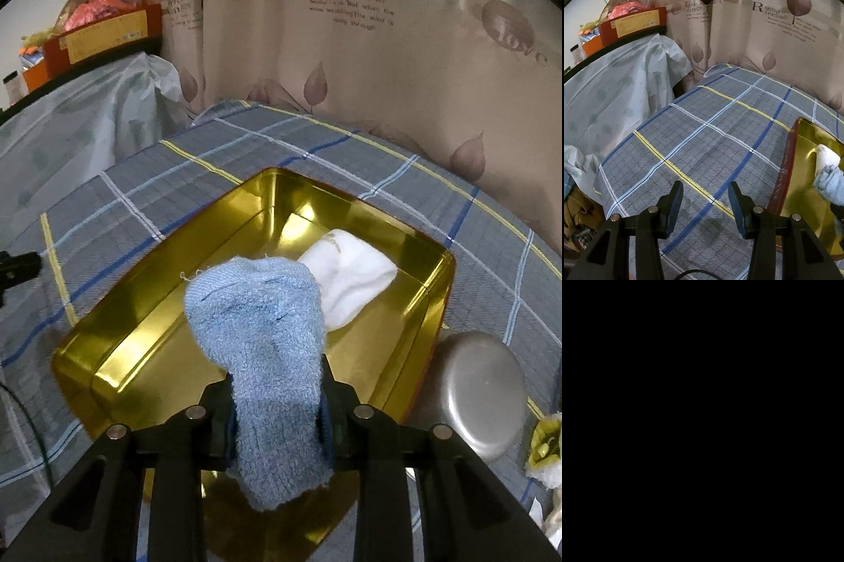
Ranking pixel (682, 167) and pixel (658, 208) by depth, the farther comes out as pixel (682, 167).
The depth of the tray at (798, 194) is 0.164 m.
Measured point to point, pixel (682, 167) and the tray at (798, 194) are 0.198 m apart.
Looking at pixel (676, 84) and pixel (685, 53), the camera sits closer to pixel (685, 53).
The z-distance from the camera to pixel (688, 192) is 0.179 m.
